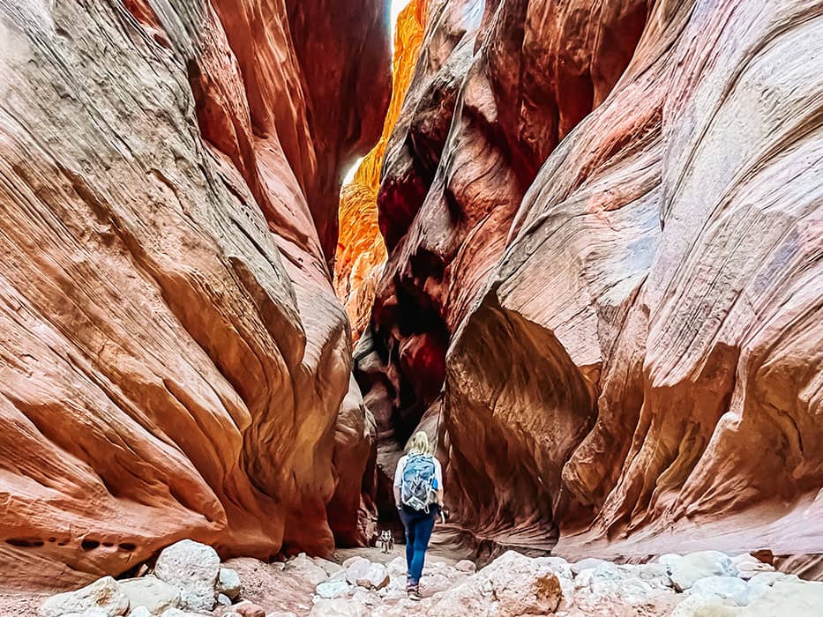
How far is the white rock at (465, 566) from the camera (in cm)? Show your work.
Edge pixels: (455, 562), (476, 571)
Physical size ≈ 25.6 cm
Size in the image = √((476 - 455)² + (571 - 562)²) = 23 px
Focal length ≈ 560 px
Distance = focal length · physical size / size in the image = 560 · 25.6 / 23 = 623.3 cm
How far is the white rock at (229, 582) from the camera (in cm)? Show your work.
Edge pixels: (230, 568), (230, 598)
Physical size ≈ 18.4 cm
Size in the image = 598 - 568 = 30 px
Distance = focal length · physical size / size in the image = 560 · 18.4 / 30 = 343.5 cm
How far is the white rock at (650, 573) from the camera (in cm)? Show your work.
Edge pixels: (635, 570), (668, 573)
Physical size ≈ 17.4 cm
Size in the image = √((668 - 635)² + (573 - 570)²) = 33 px
Distance = focal length · physical size / size in the image = 560 · 17.4 / 33 = 295.3 cm
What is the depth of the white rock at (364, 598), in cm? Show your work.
Edge pixels: (354, 591), (379, 603)
Physical size ≈ 17.6 cm
Size in the image = √((379 - 354)² + (603 - 591)²) = 28 px
Distance = focal length · physical size / size in the image = 560 · 17.6 / 28 = 352.0 cm
